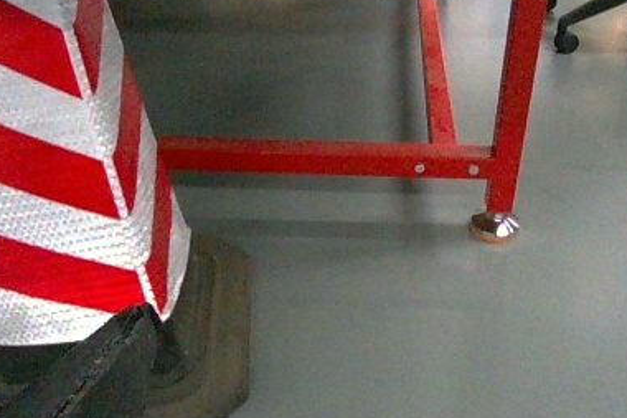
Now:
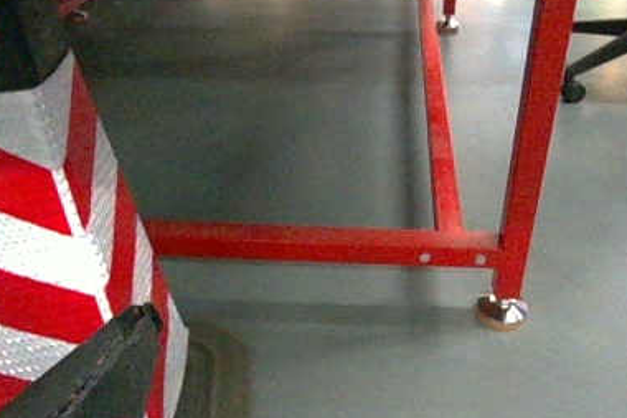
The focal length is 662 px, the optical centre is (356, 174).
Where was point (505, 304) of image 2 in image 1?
[498, 218]
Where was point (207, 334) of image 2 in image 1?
[208, 244]
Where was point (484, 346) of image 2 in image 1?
[476, 256]
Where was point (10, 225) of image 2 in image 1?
[23, 85]
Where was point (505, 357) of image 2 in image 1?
[497, 267]
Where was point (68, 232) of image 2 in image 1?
[78, 94]
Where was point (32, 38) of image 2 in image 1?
out of view
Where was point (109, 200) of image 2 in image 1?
[116, 75]
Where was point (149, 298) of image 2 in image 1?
[153, 184]
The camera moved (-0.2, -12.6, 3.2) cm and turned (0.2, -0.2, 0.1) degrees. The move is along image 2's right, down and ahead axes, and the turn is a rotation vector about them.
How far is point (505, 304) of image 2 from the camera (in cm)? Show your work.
Match in image 1: (498, 218)
Lens distortion: small
Without the rotation = (498, 218) rotated by (-0.2, 0.2, -0.1) degrees = (501, 220)
Shift in y = 220 - 304 = -84 px
Pixels from centre = 220 - 174 = 46 px
Depth = (focal length × move down - pixels from centre × move ahead) / shift = (662 × (-12.6) - 46 × 3.2) / (-84) = (-8341.2 - 147.2) / (-84) = -8488.4 / (-84) = 101.1 cm
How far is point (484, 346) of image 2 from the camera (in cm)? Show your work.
Match in image 1: (476, 256)
Lens distortion: small
Without the rotation = (476, 256) rotated by (-0.2, 0.2, -0.1) degrees = (479, 258)
Shift in y = 258 - 346 = -88 px
Pixels from centre = 258 - 174 = 84 px
Depth = (focal length × move down - pixels from centre × move ahead) / shift = (662 × (-12.6) - 84 × 3.2) / (-88) = (-8341.2 - 268.8) / (-88) = -8610 / (-88) = 97.8 cm
